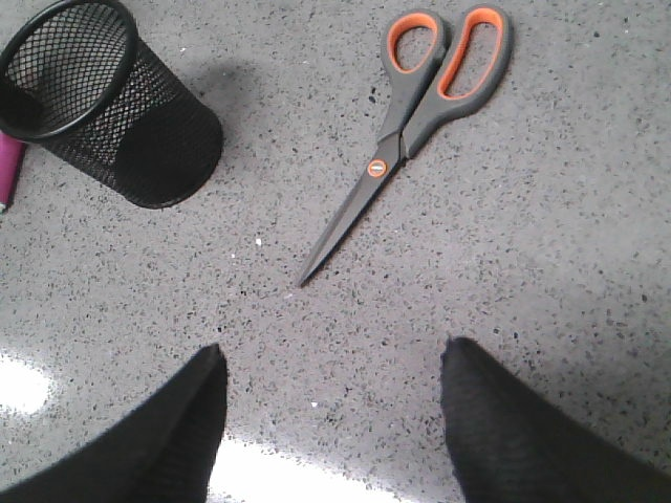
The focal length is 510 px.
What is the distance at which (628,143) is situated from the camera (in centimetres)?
26.2

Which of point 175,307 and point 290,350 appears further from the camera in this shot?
point 175,307

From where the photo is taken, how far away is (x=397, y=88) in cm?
30.3

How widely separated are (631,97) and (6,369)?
39.8 cm

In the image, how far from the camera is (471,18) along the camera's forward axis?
1.009ft

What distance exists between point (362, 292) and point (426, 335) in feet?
0.135

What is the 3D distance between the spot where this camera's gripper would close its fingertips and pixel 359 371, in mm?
149

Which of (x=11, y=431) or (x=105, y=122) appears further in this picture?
(x=11, y=431)

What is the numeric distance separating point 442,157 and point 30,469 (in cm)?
29.6

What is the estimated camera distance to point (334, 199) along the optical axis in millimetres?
301

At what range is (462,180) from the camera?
28.1cm

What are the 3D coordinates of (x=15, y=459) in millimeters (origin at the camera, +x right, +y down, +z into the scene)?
(-190, 128, 303)

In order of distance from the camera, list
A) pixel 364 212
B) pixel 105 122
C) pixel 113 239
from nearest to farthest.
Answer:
1. pixel 105 122
2. pixel 364 212
3. pixel 113 239

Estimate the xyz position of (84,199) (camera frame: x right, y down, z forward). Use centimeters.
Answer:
(-17.6, -2.8, 35.7)

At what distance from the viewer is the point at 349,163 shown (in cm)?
30.6

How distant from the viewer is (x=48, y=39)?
0.282 meters

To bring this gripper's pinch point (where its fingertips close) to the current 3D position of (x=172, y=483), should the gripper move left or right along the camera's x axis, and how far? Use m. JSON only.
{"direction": "left", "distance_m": 0.026}

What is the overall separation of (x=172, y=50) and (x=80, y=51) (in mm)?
102

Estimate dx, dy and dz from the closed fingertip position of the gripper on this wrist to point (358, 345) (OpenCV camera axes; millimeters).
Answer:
(9, 23, 150)

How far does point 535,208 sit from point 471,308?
6.2 centimetres

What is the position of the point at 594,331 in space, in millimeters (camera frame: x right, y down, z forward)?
(117, 42, 237)

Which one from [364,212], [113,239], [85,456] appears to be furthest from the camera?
[113,239]

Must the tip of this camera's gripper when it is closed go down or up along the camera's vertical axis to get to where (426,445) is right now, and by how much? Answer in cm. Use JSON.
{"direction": "down", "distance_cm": 6.4}

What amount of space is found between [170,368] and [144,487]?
241mm

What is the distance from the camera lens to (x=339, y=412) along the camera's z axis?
258mm

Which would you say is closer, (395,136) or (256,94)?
(395,136)

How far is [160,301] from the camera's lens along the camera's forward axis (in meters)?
0.311
